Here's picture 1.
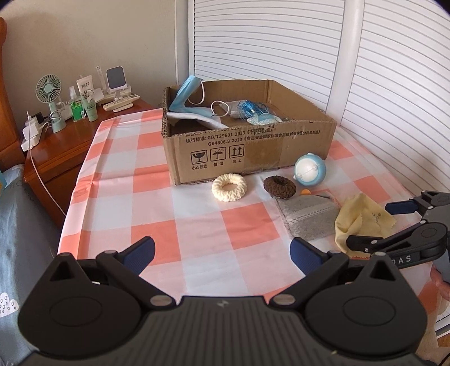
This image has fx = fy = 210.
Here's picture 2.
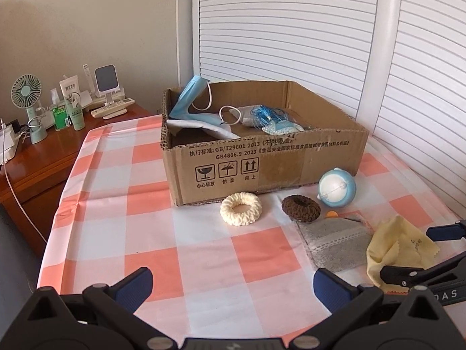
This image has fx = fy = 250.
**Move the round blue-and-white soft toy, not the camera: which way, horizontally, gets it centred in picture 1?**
left

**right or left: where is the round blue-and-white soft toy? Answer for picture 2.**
right

